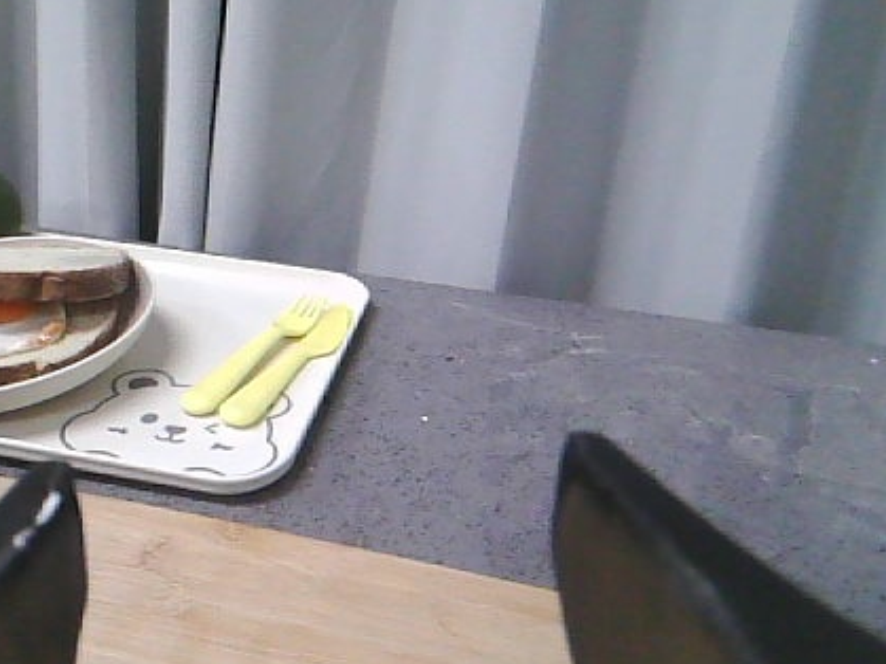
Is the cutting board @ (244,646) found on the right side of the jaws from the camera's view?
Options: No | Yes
No
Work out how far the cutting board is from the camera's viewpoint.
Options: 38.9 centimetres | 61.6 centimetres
38.9 centimetres
